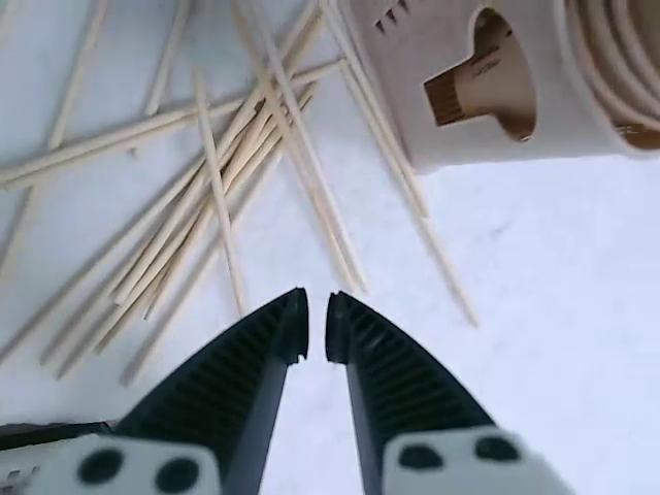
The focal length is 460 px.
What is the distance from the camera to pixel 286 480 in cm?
28.7

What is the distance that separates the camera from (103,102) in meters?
0.24

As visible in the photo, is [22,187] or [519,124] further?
[22,187]

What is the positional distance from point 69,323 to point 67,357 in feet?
0.06

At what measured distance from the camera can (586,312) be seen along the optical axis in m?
0.33

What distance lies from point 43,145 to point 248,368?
0.21 m

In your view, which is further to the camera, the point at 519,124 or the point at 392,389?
the point at 519,124

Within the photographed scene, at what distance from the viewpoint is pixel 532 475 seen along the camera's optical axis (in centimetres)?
7.1

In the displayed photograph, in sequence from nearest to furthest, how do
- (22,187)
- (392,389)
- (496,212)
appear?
(392,389)
(22,187)
(496,212)

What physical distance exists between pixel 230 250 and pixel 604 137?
0.19 metres

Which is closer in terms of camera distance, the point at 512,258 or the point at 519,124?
the point at 519,124

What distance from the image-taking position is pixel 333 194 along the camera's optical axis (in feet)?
0.92

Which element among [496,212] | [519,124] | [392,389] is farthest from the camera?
[496,212]

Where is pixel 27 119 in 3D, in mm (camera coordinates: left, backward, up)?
(158, -236, 65)

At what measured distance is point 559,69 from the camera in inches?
5.33

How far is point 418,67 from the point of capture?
218 mm

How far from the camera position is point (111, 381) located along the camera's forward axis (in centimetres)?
25.7

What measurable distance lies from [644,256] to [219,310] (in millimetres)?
302

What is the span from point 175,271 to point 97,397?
0.08 meters

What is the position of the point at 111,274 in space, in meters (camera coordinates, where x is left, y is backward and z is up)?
(0.123, -0.253, -0.015)

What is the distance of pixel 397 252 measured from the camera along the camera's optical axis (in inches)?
11.56

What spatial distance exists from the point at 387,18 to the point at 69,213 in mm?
190

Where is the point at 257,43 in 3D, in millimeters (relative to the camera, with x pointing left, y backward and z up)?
(46, -261, 114)
